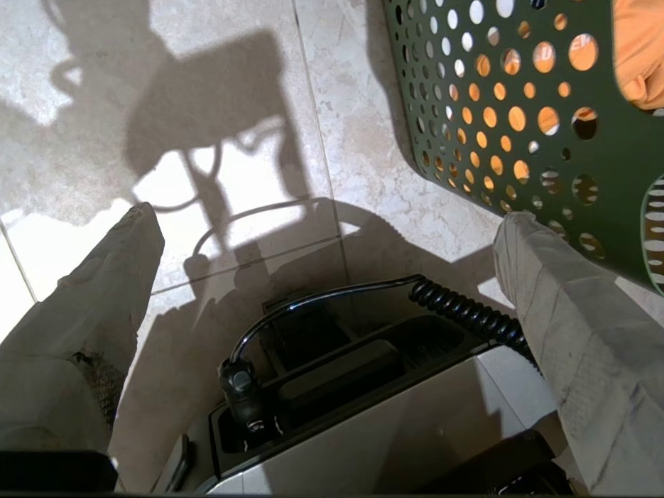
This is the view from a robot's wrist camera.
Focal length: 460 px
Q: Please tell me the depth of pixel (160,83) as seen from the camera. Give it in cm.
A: 45.8
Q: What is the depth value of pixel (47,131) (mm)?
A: 423
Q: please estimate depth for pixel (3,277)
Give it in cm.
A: 42.8
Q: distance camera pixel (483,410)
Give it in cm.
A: 33.2
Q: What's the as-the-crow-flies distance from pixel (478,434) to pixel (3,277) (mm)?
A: 453
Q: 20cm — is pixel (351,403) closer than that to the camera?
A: Nope.
